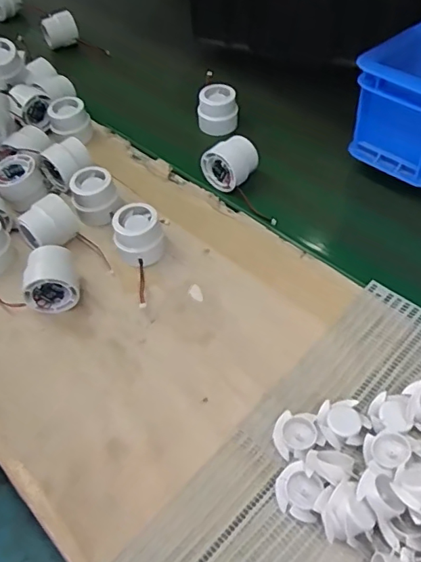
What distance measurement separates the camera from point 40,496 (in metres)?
0.42

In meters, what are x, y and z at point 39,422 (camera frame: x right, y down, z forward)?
(-0.149, 0.123, 0.454)

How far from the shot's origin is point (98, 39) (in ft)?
2.92

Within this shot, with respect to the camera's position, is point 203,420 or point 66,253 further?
point 66,253

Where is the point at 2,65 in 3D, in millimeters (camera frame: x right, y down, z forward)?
(-280, -289, 687)

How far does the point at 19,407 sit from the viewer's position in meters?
0.47

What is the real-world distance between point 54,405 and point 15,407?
3.7cm

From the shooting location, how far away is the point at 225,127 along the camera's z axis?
2.345ft

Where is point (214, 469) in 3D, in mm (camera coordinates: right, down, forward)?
(3, 151, 425)

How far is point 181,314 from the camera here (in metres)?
0.53

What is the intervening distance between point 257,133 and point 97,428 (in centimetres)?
54.9

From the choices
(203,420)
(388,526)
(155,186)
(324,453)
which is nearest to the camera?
(388,526)

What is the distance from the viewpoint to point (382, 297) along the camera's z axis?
0.51m

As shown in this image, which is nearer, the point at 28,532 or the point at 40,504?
the point at 40,504

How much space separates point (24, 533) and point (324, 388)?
0.94m

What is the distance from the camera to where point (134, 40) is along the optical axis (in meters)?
0.93

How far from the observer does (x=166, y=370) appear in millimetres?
485

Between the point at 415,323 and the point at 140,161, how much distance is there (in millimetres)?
388

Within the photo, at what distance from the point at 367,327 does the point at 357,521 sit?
182 mm

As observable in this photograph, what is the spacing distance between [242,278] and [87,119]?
0.33 m

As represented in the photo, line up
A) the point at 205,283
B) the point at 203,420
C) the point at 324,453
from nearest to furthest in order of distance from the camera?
the point at 324,453, the point at 203,420, the point at 205,283

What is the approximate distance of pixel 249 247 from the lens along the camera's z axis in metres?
0.57
